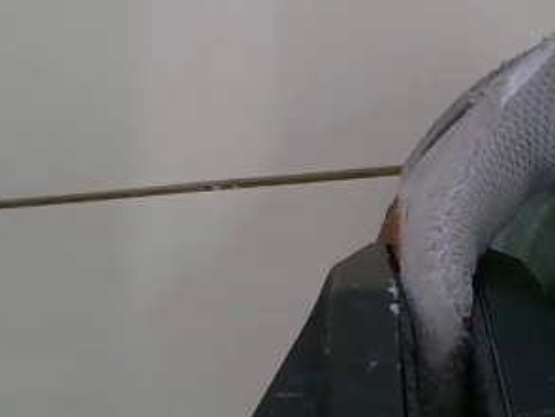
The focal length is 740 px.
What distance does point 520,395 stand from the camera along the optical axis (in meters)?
0.063

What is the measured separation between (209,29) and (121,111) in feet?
0.078

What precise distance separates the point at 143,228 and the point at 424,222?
2.67 inches

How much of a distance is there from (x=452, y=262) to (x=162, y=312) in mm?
65

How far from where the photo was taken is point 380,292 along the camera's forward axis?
0.073 metres

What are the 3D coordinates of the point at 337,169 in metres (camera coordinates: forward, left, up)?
(0.131, -0.011, 0.007)

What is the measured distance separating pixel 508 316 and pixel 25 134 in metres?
0.103

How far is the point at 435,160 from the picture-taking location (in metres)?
0.083

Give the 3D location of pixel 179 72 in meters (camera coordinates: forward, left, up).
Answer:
(0.144, 0.018, 0.026)

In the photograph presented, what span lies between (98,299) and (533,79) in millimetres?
83

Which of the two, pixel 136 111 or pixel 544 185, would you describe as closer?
pixel 544 185

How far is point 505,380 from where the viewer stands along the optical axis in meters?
0.064

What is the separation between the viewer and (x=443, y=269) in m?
0.074

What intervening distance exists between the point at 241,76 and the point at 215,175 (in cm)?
2.1

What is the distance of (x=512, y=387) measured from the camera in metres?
0.064

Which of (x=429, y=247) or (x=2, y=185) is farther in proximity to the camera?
(x=2, y=185)

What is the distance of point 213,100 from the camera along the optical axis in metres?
0.141

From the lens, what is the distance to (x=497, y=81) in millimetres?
80

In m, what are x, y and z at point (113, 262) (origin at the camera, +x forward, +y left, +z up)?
(0.131, 0.028, -0.009)

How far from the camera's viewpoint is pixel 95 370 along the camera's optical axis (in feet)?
0.403
